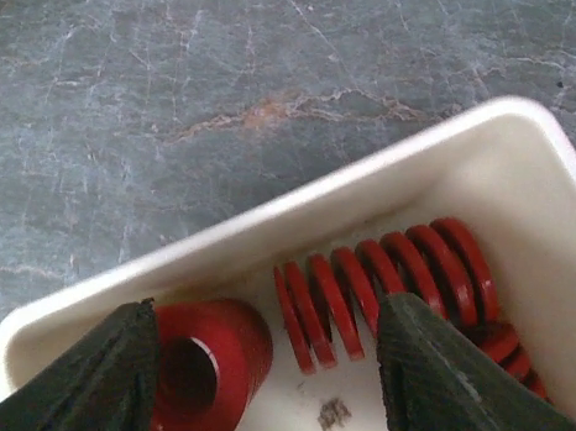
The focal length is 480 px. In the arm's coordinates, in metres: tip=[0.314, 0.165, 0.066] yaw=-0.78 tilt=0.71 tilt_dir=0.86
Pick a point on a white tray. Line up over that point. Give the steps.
White tray: at (267, 222)
Spot straight below the gripper: (266, 311)
Gap right in the picture ≈ 0.003 m
Gap up in the picture ≈ 0.018 m
Picture right, in the arm's axes = (cos(yaw), sin(yaw)) = (cos(-0.78), sin(-0.78)) = (0.711, -0.703)
Picture up, in the arm's axes = (-sin(yaw), cos(yaw)) = (0.703, 0.711)
Move = gap right * picture right + gap up * picture up = 0.003 * (0.711, -0.703) + 0.018 * (0.703, 0.711) = (0.015, 0.011) m
Goal = tip + move = (0.314, 0.165) + (0.015, 0.011) = (0.329, 0.176) m
Distance to move = sqrt(0.015^2 + 0.011^2) = 0.019 m
Lined up before the move (within 0.02 m)? 0.019 < 0.02, so yes
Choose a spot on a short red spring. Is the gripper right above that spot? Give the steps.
Short red spring: at (211, 358)
Spot straight below the gripper: (266, 311)
Gap right in the picture ≈ -0.009 m
Gap up in the picture ≈ -0.007 m
Picture right, in the arm's axes = (cos(yaw), sin(yaw)) = (cos(-0.78), sin(-0.78)) = (0.711, -0.703)
Picture up, in the arm's axes = (-sin(yaw), cos(yaw)) = (0.703, 0.711)
Move = gap right * picture right + gap up * picture up = -0.009 * (0.711, -0.703) + (-0.007) * (0.703, 0.711) = (-0.011, 0.001) m
Goal = tip + move = (0.314, 0.165) + (-0.011, 0.001) = (0.303, 0.166) m
Distance to move = sqrt((-0.011)^2 + 0.001^2) = 0.011 m
Lined up (within 0.02 m)? 0.011 < 0.02, so yes
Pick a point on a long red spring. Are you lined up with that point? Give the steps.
Long red spring: at (391, 269)
Spot straight below the gripper: (266, 311)
Gap right in the picture ≈ 0.033 m
Gap up in the picture ≈ 0.011 m
Picture right, in the arm's axes = (cos(yaw), sin(yaw)) = (cos(-0.78), sin(-0.78)) = (0.711, -0.703)
Picture up, in the arm's axes = (-sin(yaw), cos(yaw)) = (0.703, 0.711)
Move = gap right * picture right + gap up * picture up = 0.033 * (0.711, -0.703) + 0.011 * (0.703, 0.711) = (0.031, -0.015) m
Goal = tip + move = (0.314, 0.165) + (0.031, -0.015) = (0.345, 0.150) m
Distance to move = sqrt(0.031^2 + (-0.015)^2) = 0.034 m
Lined up (within 0.02 m)? 0.034 >= 0.02, so no
